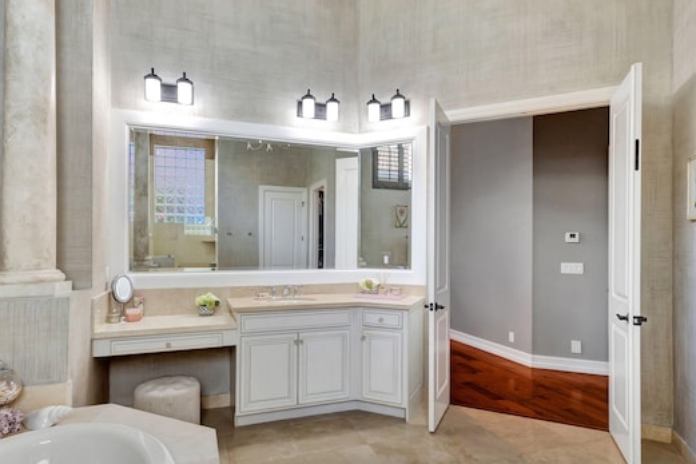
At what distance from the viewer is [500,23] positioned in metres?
3.31

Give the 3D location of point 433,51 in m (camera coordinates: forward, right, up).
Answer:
(3.55, 0.73, 1.55)

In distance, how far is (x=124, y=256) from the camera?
306 centimetres

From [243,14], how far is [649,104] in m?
3.19

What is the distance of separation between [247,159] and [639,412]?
3.23 m

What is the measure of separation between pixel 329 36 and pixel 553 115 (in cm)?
259

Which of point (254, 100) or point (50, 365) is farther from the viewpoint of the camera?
point (254, 100)

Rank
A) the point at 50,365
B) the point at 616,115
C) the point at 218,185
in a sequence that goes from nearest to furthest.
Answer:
the point at 50,365 → the point at 616,115 → the point at 218,185

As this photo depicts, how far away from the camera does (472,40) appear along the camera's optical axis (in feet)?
11.2

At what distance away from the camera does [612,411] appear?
2.86 meters

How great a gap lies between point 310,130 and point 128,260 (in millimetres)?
1858

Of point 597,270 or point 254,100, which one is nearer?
point 254,100

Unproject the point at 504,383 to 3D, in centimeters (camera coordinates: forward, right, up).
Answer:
(401, 153, -148)

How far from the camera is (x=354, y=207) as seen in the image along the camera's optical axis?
3.78 metres

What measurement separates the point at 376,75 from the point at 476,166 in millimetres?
2132

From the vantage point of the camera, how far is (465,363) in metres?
4.64

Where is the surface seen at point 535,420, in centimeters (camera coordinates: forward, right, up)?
(316, 144, -145)

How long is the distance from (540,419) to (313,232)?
237 cm

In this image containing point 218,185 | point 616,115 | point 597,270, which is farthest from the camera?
point 597,270

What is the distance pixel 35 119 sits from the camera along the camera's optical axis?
204 cm

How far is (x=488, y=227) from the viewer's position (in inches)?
200

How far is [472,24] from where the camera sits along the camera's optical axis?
3.40 meters
